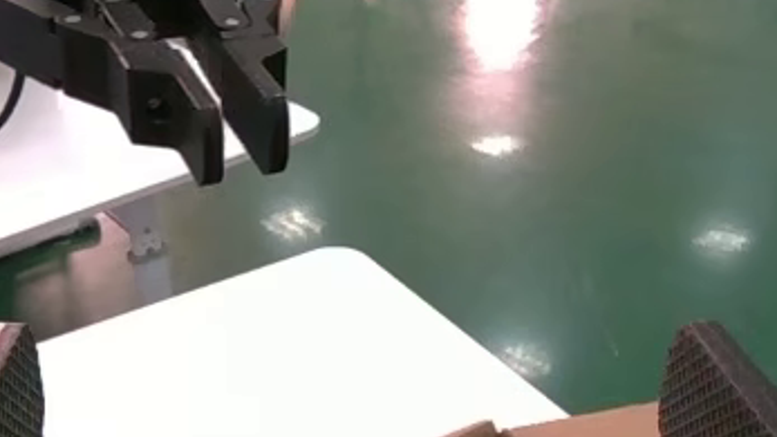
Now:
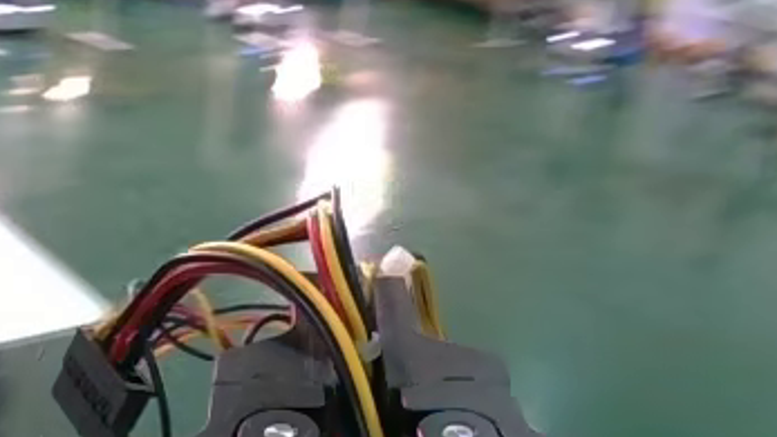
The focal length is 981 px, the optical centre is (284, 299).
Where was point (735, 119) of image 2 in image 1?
out of view
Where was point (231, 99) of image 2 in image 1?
out of view
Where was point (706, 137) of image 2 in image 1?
out of view
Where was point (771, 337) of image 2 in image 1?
out of view
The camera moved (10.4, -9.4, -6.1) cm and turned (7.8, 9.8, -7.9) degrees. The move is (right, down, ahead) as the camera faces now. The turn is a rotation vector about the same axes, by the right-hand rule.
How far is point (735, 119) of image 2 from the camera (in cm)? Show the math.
Same point in image 1: out of view, so can't triangulate
Depth ≈ 535.3 cm
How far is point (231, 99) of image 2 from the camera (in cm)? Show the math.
Same point in image 1: out of view, so can't triangulate
Depth ≈ 451.0 cm
